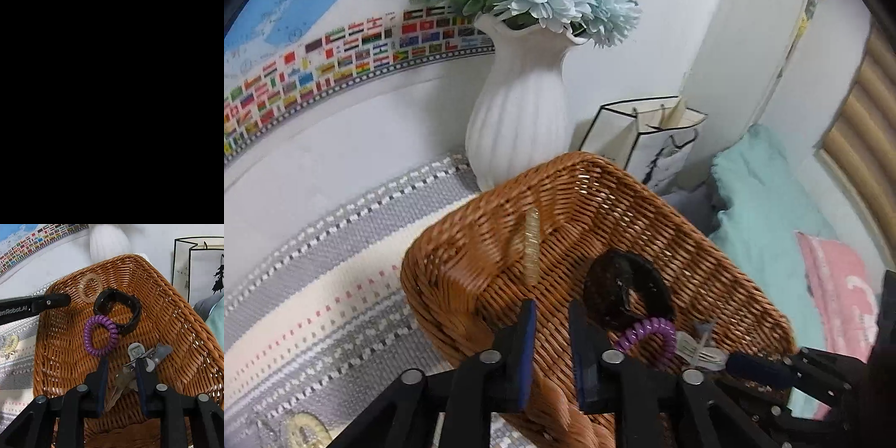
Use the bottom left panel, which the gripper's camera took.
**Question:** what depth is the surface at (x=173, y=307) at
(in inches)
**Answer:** The depth is 5.8 inches.

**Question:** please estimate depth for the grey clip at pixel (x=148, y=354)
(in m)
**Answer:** Around 0.150 meters.

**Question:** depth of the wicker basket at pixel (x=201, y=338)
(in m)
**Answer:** Somewhere near 0.112 meters.

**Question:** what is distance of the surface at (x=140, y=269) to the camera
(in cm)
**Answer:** 21.1 centimeters.

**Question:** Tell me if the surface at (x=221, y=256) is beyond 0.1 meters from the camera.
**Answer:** yes

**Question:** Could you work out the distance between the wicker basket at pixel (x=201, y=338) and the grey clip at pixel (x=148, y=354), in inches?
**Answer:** ~2.4 inches

